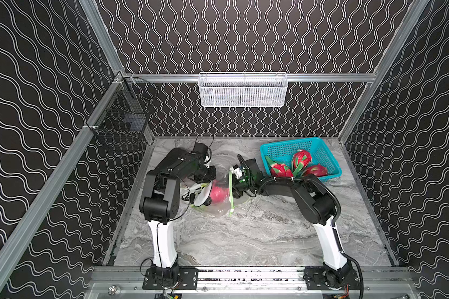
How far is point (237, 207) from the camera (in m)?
0.94
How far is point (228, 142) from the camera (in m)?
1.22
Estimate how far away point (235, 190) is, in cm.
89.0
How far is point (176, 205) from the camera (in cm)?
57.9
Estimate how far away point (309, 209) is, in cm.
56.9
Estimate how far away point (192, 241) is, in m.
0.85
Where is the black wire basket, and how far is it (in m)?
(125, 117), 0.927 m
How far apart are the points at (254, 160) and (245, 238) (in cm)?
33.7
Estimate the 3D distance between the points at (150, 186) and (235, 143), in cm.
71.5
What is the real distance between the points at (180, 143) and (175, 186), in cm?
70.0
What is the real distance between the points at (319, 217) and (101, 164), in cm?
82.4
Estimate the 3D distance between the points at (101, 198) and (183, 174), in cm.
43.8
